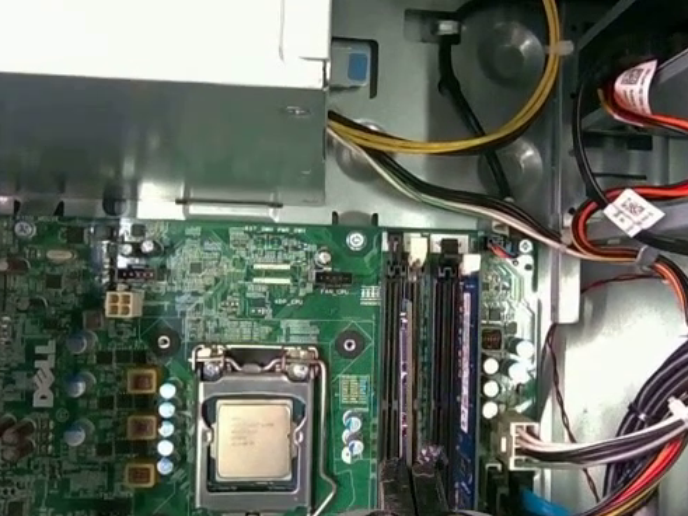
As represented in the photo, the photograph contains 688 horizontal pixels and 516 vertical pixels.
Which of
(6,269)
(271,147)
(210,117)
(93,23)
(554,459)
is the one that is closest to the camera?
(93,23)

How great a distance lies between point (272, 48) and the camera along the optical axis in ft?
0.30

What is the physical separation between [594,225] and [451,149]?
0.06 metres

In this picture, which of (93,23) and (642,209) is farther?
(642,209)

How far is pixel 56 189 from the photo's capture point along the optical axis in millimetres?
216

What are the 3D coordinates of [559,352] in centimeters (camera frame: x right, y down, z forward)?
(9.9, 4.3, 24.8)

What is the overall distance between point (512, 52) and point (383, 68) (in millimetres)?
60

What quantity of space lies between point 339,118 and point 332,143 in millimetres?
24

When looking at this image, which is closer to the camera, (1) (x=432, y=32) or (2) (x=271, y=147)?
(2) (x=271, y=147)

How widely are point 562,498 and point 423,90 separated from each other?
0.19 m

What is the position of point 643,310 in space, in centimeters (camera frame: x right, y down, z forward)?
(14.2, 2.5, 25.2)

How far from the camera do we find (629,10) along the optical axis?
0.663ft

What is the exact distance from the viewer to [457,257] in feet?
0.72

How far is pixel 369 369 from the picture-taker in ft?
0.76

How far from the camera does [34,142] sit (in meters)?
0.14

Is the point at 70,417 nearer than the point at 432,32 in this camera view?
Yes

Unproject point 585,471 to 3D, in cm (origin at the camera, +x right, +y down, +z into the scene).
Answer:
(9.9, 8.8, 22.0)

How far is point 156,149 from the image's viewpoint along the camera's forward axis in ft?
0.47

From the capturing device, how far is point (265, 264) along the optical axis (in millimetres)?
233

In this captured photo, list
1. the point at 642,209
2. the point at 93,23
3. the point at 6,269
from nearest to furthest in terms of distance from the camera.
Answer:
the point at 93,23
the point at 642,209
the point at 6,269

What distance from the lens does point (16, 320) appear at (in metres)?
0.23

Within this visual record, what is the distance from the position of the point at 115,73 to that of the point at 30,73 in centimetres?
1.3
